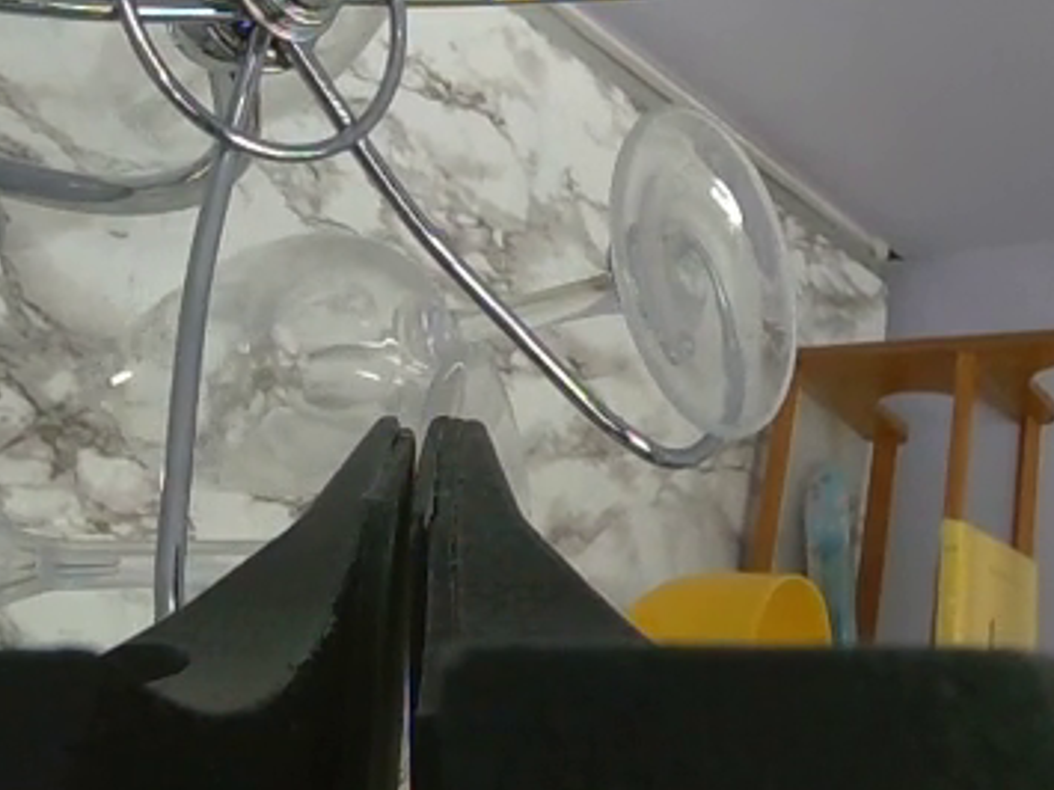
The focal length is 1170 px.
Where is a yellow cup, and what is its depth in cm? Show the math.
Pixel: (770, 610)
Edges: (637, 605), (826, 611)
Size in pixels = sqrt((826 - 637)^2 + (611 - 605)^2) = 189 px
Actual size ≈ 9.9 cm
Depth = focal length * actual size / size in pixels = 1170 * 9.9 / 189 = 61.3 cm
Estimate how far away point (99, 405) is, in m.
0.50
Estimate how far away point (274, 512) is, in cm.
55.9
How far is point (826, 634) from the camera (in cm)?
60.6
